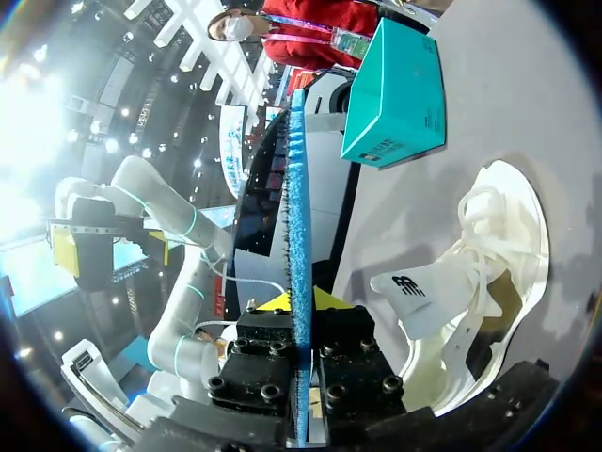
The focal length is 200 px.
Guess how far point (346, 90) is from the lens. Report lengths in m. 2.42 m
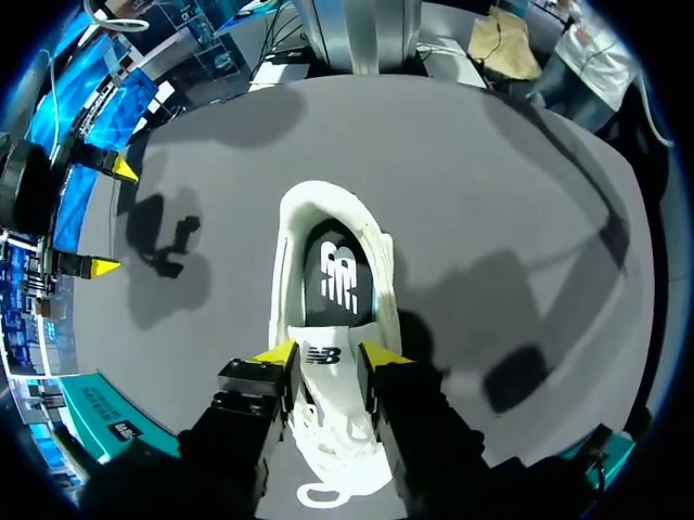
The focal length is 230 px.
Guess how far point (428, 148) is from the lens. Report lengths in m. 0.24 m
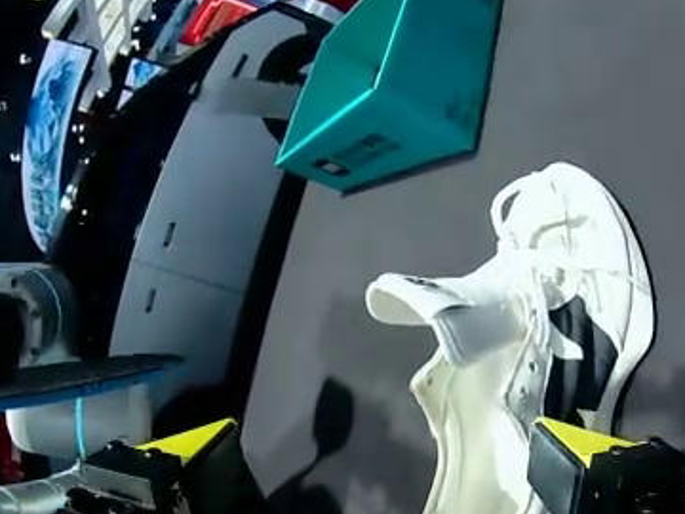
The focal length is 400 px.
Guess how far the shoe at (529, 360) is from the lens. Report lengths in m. 0.18 m
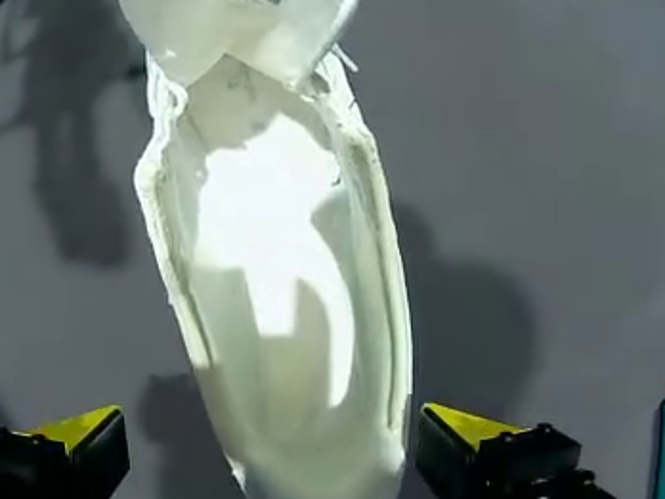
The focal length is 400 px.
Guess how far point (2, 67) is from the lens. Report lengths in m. 0.22 m
